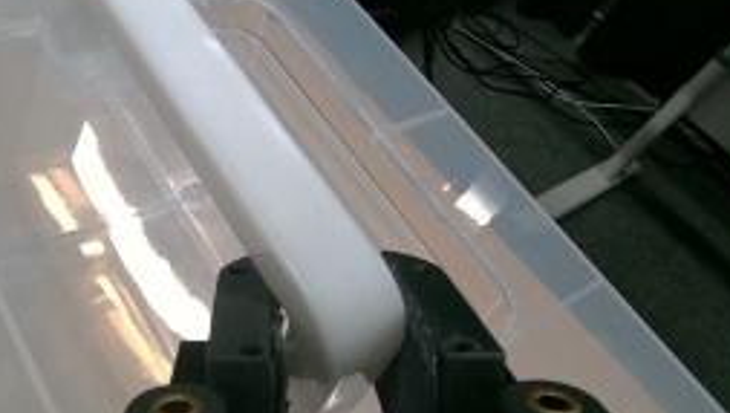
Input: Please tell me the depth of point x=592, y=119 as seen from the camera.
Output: Approximately 6 feet
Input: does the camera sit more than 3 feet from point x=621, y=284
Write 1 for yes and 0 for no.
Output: 1
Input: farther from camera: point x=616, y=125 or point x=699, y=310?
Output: Point x=616, y=125
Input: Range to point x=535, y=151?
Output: Approximately 6 feet
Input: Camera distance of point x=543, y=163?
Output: Approximately 5 feet
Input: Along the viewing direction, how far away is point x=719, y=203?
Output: Approximately 6 feet
